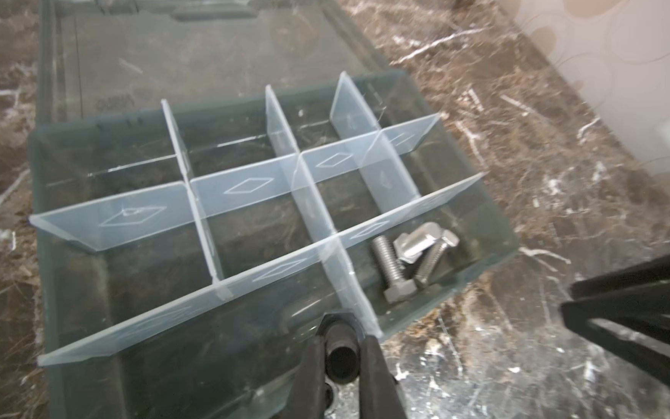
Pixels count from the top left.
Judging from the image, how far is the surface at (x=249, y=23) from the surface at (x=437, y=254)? About 32.5 centimeters.
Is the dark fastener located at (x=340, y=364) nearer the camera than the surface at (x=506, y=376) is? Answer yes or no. Yes.
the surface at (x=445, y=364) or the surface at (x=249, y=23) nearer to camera The surface at (x=445, y=364).
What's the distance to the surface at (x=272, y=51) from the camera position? About 30.2 centimeters.
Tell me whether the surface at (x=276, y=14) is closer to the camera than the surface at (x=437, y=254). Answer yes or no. No.
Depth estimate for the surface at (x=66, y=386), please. About 12.2 centimeters.
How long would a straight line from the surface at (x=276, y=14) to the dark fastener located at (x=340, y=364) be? About 38.0 centimeters.
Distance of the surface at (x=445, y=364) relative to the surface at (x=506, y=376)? About 5.7 centimeters.
